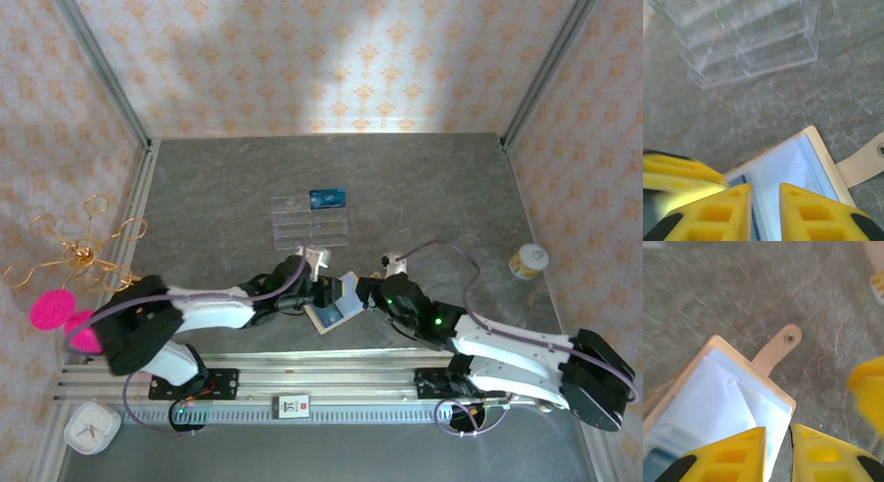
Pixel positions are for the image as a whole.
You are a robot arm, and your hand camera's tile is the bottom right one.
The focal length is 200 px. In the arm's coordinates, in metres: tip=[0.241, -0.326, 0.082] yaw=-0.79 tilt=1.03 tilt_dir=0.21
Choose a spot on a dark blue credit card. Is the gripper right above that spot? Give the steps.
Dark blue credit card: at (652, 464)
Going straight down, the gripper lands at: (716, 435)
Error right in the picture ≈ -0.038 m
Error up in the picture ≈ -0.016 m
Picture right, in the arm's axes = (cos(yaw), sin(yaw)) = (cos(-0.79), sin(-0.79)) = (0.704, -0.710)
Picture up, in the arm's axes = (-sin(yaw), cos(yaw)) = (0.710, 0.704)
Move = error right × picture right + error up × picture up = -0.038 × (0.704, -0.710) + (-0.016) × (0.710, 0.704) = (-0.038, 0.016) m
Goal = tip + move = (0.241, -0.326) + (-0.038, 0.016) = (0.203, -0.310) m
Length of the move = √((-0.038)² + 0.016²) = 0.041 m
Lined up (within 0.02 m)? 0.041 ≥ 0.02, so no
